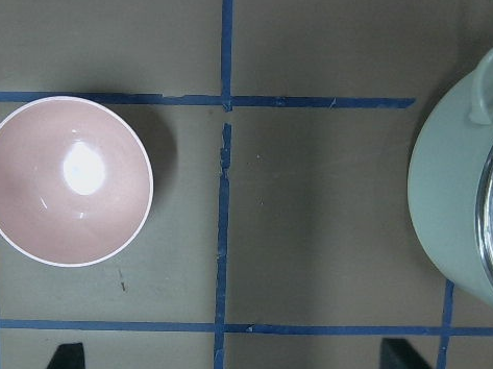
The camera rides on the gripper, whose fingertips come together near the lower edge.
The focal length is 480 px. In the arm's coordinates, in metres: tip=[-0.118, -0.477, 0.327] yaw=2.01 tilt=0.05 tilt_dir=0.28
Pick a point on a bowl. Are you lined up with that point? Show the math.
Bowl: at (67, 181)
Where the gripper would land: (206, 186)
Offset right in the picture ≈ -0.138 m
Offset up in the picture ≈ 0.007 m
Picture right, in the arm's axes = (cos(yaw), sin(yaw)) = (cos(2.01), sin(2.01)) = (-0.425, 0.905)
Picture up, in the arm's axes = (-sin(yaw), cos(yaw)) = (-0.905, -0.425)
Move = offset right × picture right + offset up × picture up = -0.138 × (-0.425, 0.905) + 0.007 × (-0.905, -0.425) = (0.052, -0.128) m
Goal = tip + move = (-0.118, -0.477) + (0.052, -0.128) = (-0.066, -0.605) m
Distance to move = √(0.052² + (-0.128)²) = 0.138 m
Lined up (within 0.02 m)? 0.138 ≥ 0.02, so no
